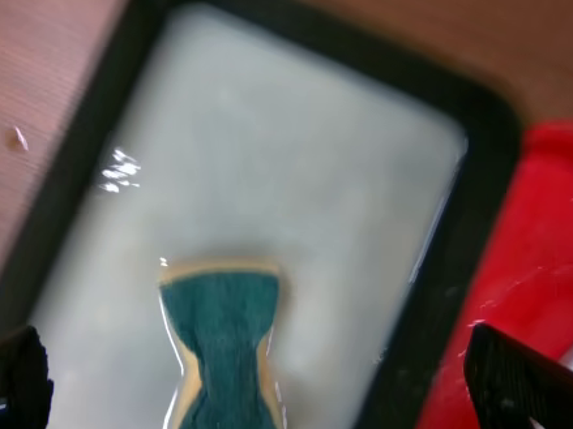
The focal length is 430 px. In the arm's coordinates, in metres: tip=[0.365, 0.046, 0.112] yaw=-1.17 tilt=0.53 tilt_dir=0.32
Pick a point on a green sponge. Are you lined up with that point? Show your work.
Green sponge: at (219, 295)
Where the gripper would land: (244, 292)
Error right in the picture ≈ -0.010 m
Error up in the picture ≈ -0.001 m
Picture right, in the arm's axes = (cos(yaw), sin(yaw)) = (cos(-1.17), sin(-1.17)) = (0.390, -0.921)
Picture up, in the arm's axes = (-sin(yaw), cos(yaw)) = (0.921, 0.390)
Move = error right · picture right + error up · picture up = -0.010 · (0.390, -0.921) + (-0.001) · (0.921, 0.390) = (-0.005, 0.009) m
Target = tip + move = (0.365, 0.046) + (-0.005, 0.009) = (0.360, 0.055) m
Length of the move = √((-0.005)² + 0.009²) = 0.010 m
Lined up (within 0.02 m)? 0.010 < 0.02, so yes
